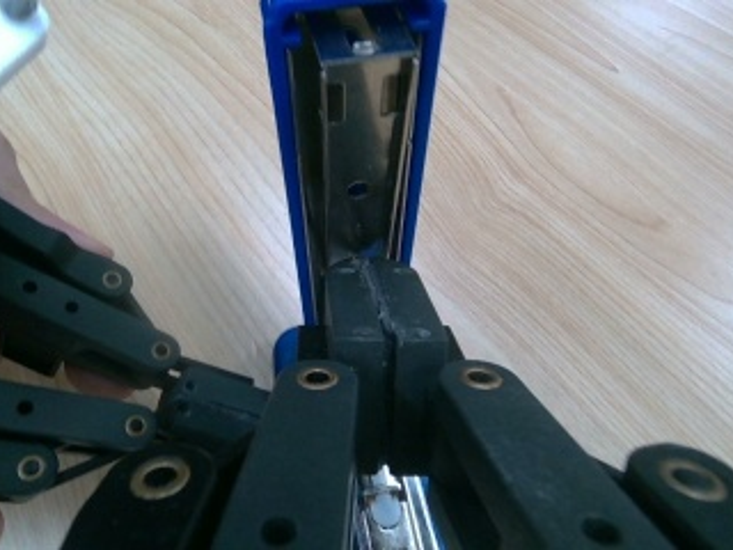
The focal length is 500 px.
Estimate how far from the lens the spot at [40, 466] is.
9.7 cm.
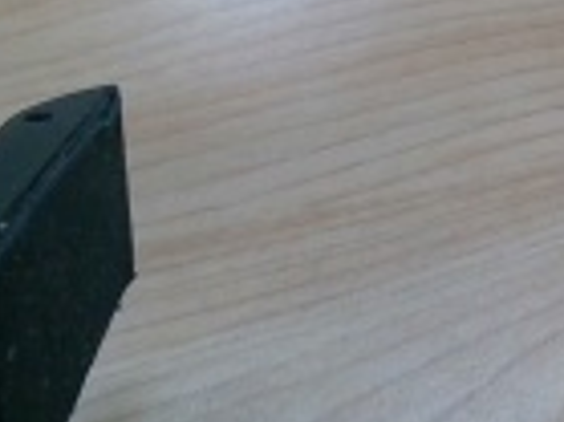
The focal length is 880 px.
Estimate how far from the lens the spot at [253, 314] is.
13.3 cm.
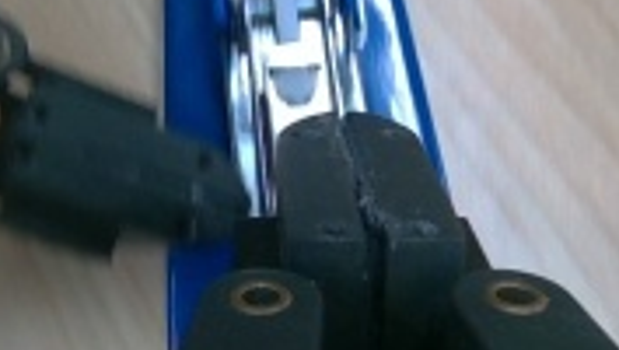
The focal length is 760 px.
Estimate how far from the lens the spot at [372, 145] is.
8.9 cm.
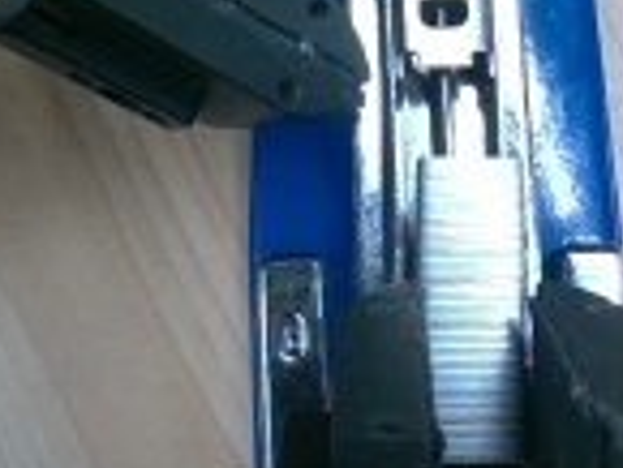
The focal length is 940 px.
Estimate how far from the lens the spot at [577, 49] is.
14.2 cm.
